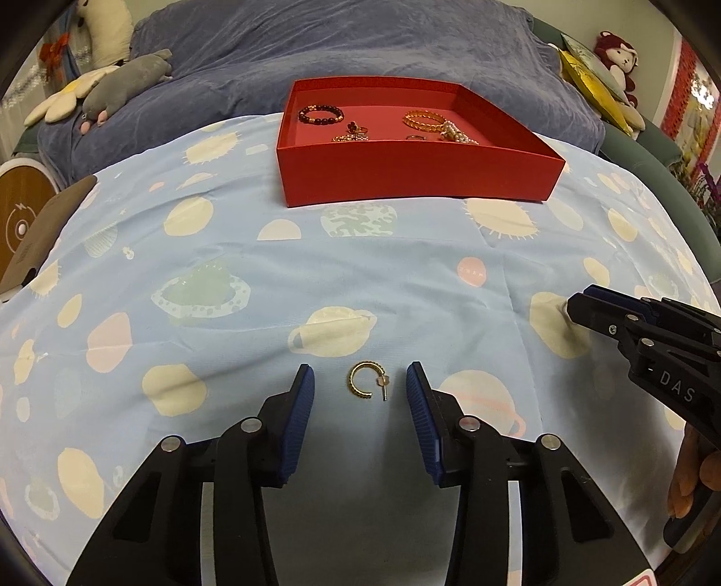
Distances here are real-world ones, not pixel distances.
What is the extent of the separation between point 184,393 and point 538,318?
203 mm

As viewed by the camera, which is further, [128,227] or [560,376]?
[128,227]

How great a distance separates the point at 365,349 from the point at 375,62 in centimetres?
83.7

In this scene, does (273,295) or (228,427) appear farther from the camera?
(273,295)

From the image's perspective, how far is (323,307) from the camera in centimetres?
14.4

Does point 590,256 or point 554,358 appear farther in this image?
point 590,256

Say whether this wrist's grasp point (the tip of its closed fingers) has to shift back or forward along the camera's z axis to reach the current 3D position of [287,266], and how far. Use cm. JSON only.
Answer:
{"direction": "forward", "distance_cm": 2.6}

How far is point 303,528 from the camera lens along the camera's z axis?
0.282 ft

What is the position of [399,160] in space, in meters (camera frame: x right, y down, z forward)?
(0.025, -0.097, 0.171)

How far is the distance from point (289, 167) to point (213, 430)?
0.525 feet

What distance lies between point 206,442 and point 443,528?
10.1cm

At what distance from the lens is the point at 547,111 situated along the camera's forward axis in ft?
2.096

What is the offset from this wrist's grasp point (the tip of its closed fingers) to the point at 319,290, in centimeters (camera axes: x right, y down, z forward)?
(-2.3, -4.1, 1.9)

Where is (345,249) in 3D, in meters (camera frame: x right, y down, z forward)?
(-0.010, -0.032, 0.166)

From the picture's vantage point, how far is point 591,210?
0.740ft

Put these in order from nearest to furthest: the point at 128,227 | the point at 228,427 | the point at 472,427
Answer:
the point at 472,427
the point at 228,427
the point at 128,227

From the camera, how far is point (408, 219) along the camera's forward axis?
185 mm

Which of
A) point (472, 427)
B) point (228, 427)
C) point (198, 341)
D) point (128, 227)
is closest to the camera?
point (472, 427)

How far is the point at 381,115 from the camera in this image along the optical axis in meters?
0.304

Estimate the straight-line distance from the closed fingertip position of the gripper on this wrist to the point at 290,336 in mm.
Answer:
40

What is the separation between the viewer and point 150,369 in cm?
11.6

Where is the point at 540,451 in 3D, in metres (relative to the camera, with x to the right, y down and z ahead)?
(0.052, 0.043, 0.060)

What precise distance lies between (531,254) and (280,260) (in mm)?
175

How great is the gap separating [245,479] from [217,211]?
0.194 meters

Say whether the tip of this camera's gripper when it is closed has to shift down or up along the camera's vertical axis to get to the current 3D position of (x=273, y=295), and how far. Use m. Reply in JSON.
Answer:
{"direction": "up", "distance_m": 0.039}

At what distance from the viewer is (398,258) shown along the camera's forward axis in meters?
0.165

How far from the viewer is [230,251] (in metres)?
0.163
